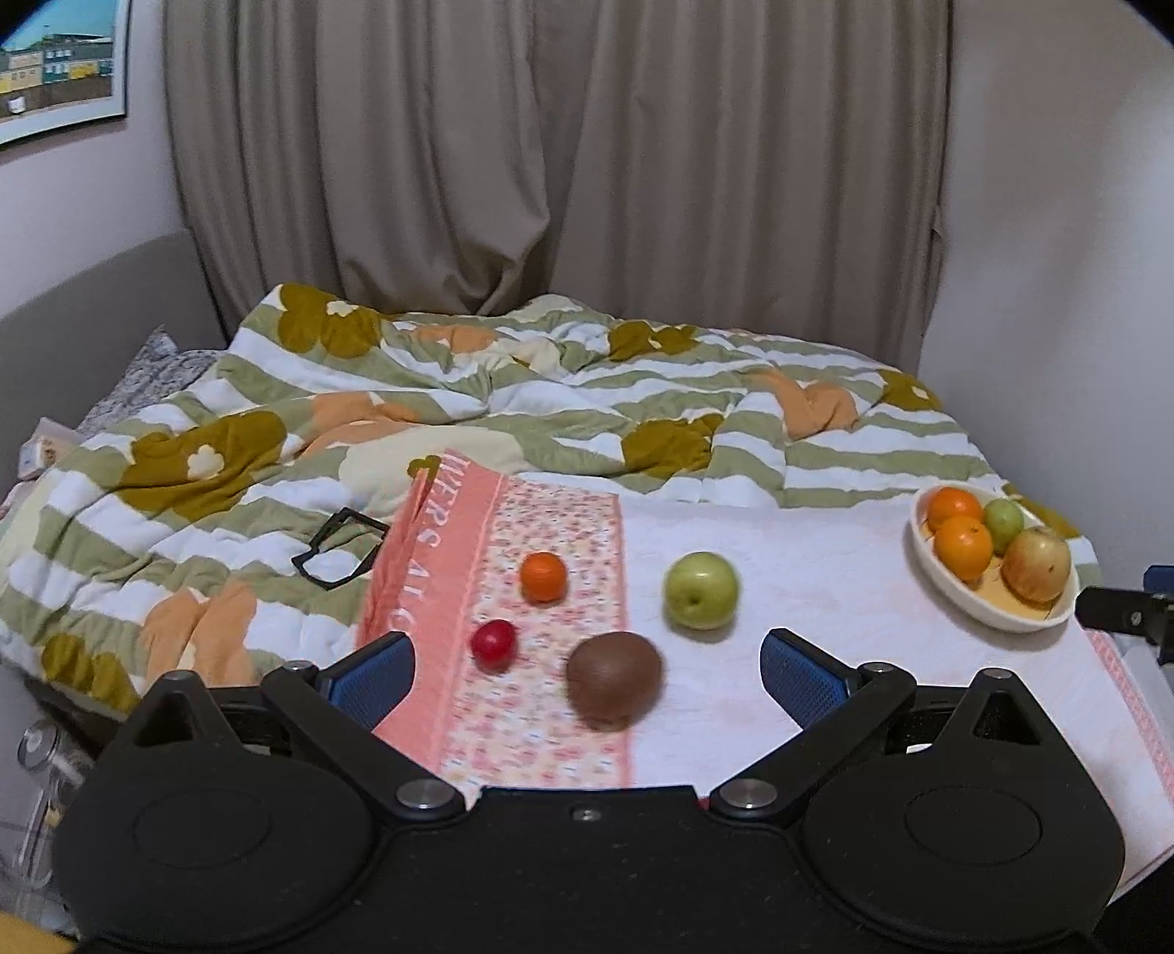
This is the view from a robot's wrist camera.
Which piece, left or right, would the orange located at [963, 544] land in if the picture were sliced top to bottom at a point between the orange located at [963, 544] and the green apple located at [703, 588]? Answer: right
To switch this shot from landscape to portrait, suppose you rotate it a quarter turn to the left, counterclockwise. Would the green apple then sit below or above the orange located at [963, 544]? Answer: below
